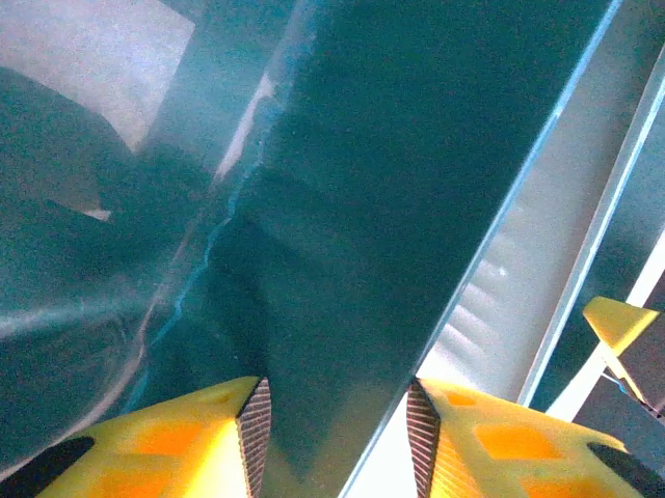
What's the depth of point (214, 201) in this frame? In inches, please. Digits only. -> 4.2
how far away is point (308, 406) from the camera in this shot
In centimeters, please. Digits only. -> 9.1
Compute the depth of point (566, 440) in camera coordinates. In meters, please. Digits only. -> 0.062
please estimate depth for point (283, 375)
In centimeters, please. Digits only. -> 9.4
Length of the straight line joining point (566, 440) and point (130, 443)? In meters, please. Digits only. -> 0.067
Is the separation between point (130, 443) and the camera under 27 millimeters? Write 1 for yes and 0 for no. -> 0
